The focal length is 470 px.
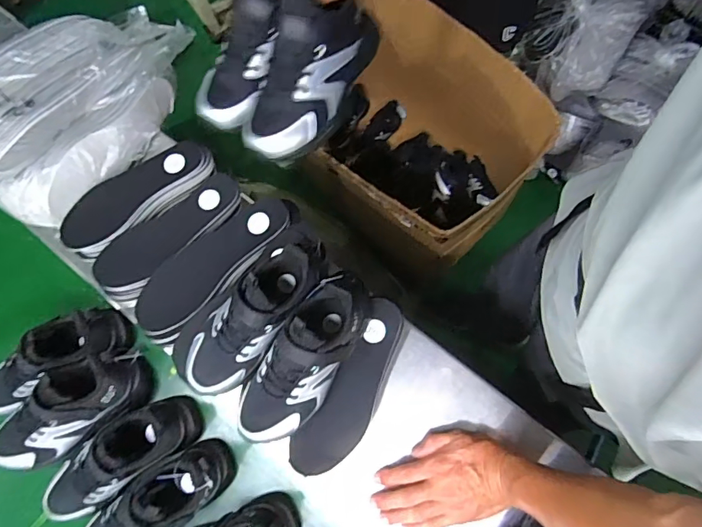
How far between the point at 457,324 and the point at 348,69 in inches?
33.75

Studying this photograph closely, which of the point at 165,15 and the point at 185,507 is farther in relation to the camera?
the point at 165,15

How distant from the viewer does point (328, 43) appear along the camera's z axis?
0.463m

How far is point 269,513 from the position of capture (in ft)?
1.866

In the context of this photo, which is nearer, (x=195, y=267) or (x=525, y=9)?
(x=195, y=267)

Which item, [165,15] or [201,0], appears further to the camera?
[165,15]

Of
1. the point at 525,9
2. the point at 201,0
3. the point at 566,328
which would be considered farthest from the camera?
the point at 201,0

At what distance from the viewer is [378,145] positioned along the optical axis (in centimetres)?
140.5

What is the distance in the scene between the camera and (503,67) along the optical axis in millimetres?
1025

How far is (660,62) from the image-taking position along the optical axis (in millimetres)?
1106

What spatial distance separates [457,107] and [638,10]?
0.432 meters

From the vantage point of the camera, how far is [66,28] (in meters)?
0.640

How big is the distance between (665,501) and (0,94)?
0.788 meters

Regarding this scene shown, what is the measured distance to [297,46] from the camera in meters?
0.445

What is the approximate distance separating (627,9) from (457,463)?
106.4 centimetres

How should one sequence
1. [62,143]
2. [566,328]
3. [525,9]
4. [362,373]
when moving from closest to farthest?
[566,328] < [362,373] < [62,143] < [525,9]

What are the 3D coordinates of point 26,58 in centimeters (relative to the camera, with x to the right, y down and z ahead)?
(-41.3, -26.1, 60.1)

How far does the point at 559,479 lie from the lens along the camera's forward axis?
17.53 inches

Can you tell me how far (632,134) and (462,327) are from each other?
2.053ft

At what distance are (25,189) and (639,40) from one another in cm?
134.5

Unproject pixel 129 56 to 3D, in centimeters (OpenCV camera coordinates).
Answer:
(-29.9, -27.9, 63.6)

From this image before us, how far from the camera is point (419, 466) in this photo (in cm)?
55.5

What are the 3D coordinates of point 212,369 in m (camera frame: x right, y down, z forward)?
(-0.157, 0.120, 0.535)
